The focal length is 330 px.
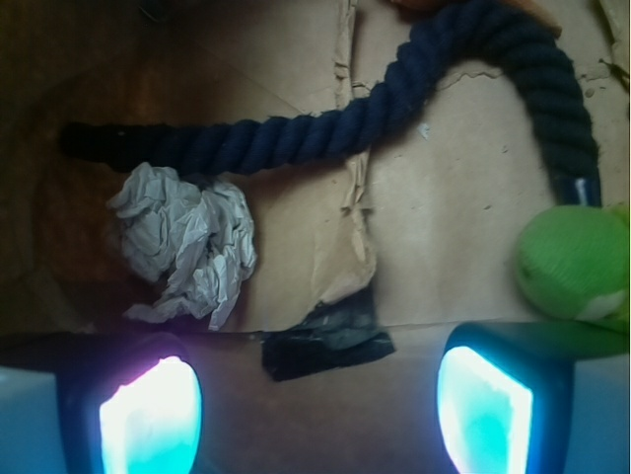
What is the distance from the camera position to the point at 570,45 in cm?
9.7

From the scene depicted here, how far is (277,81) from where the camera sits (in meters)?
0.126

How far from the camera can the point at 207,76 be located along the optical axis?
131 millimetres

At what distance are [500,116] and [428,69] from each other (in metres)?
0.030

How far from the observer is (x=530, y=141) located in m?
0.105

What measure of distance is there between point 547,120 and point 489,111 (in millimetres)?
19

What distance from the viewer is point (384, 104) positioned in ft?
0.358

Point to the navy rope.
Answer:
(393,109)

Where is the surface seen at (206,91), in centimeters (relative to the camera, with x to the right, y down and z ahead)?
(-3.8, -6.2, 13.2)

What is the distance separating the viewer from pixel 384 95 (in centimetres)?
10.9

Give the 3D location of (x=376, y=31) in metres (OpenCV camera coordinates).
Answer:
(0.028, -0.078, 0.116)

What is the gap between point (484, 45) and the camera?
0.106 m

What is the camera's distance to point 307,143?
0.113m
